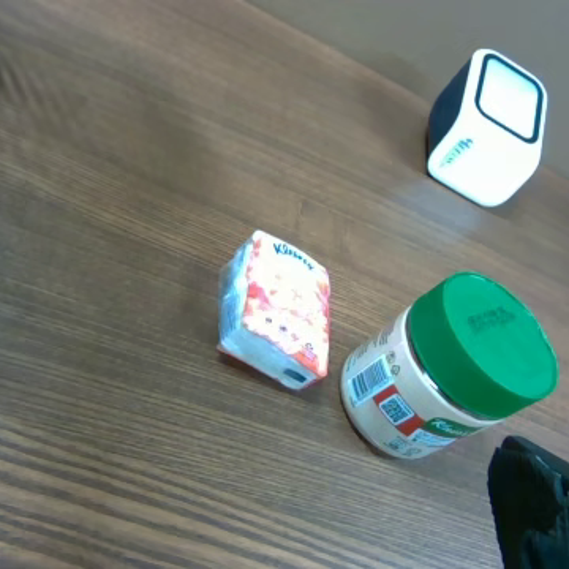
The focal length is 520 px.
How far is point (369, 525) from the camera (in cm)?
24.4
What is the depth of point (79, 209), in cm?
28.1
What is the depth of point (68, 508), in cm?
19.5
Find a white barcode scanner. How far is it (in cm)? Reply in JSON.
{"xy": [489, 111], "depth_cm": 45.2}
